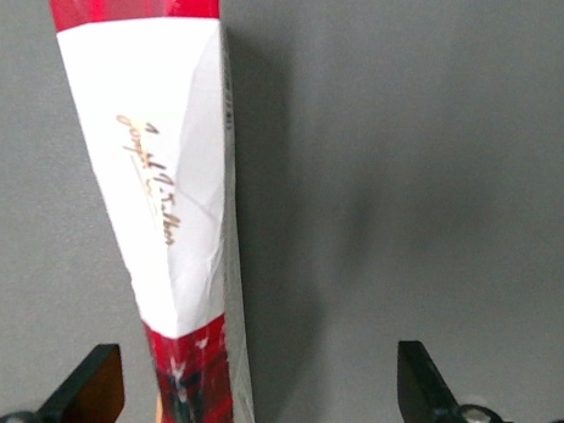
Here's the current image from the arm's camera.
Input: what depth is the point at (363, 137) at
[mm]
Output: The distance from the camera to the point at (363, 137) is 225 mm.
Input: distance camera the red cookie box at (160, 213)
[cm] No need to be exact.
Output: In this image, the depth of the red cookie box at (160, 213) is roughly 12 cm.
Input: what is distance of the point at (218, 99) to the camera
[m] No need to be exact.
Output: The distance between the lens and the point at (218, 99) is 0.12 m.
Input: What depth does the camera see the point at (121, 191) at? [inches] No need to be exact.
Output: The camera sees the point at (121, 191) at a depth of 5 in.
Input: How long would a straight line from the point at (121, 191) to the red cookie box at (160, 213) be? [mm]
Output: The distance from the point at (121, 191) to the red cookie box at (160, 213) is 11 mm.
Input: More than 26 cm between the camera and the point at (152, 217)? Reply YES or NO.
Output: NO
